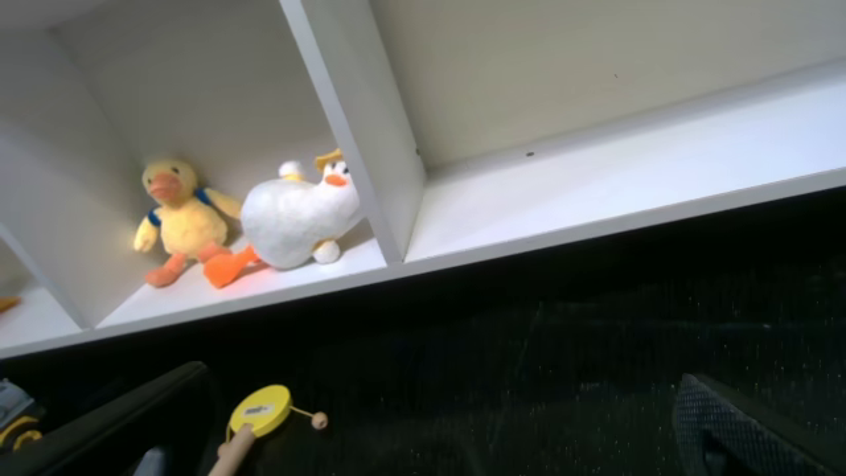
(1) Lateral offset, tool tip to the rattle at pixel 266,407?
Solution: left 129 mm
(2) left or right for the white plush duck at pixel 298,213
Solution: left
(3) Current distance from fingertips to the yellow plush duck at pixel 189,222?
Solution: 424 mm
(4) Report the distance the rattle at pixel 266,407 lies ahead of the fingertips along the gripper's heading.
Solution: 169 mm
(5) Estimate depth: the white plush duck at pixel 298,213.
Solution: 342 mm
(6) In the camera on the hand, the rattle at pixel 266,407 is how much up or down from the gripper center line?
Solution: down 211 mm
